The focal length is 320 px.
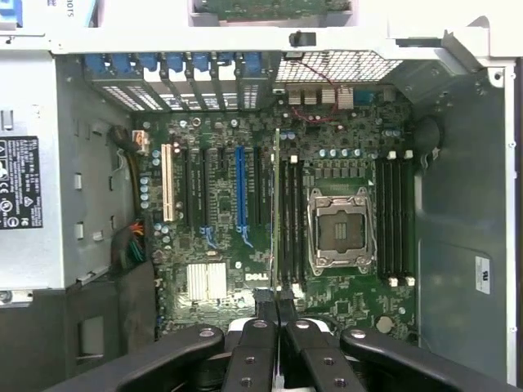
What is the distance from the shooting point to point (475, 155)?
0.908 ft

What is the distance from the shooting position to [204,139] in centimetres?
37.2

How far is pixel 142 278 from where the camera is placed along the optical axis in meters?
0.315

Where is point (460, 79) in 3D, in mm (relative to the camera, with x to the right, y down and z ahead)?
(163, -98, 259)

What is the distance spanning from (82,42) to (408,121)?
0.342 metres

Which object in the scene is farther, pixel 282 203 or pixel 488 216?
pixel 282 203

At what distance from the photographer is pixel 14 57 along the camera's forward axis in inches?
8.61

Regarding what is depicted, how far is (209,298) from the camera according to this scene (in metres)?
0.369

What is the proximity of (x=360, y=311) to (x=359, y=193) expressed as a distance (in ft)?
0.464

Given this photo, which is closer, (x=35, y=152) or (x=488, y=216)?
(x=35, y=152)

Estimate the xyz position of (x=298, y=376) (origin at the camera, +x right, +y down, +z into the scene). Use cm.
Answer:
(1.1, 5.1, 9.1)

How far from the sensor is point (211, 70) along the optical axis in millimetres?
260

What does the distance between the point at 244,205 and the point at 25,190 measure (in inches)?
8.21

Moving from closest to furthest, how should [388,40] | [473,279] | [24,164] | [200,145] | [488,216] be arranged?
[24,164]
[388,40]
[488,216]
[473,279]
[200,145]

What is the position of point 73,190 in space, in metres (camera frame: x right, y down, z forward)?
(-0.142, -0.007, 0.242)

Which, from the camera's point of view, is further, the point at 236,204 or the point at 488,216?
the point at 236,204

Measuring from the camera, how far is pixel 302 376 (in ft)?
0.286

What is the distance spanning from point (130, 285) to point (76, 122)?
0.142m

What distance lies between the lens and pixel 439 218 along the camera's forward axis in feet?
1.120

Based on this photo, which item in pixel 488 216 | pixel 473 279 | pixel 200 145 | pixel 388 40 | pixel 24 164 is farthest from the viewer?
pixel 200 145

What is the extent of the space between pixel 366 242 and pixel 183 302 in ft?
0.739

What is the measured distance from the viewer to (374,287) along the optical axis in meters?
0.385

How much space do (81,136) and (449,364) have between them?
275mm
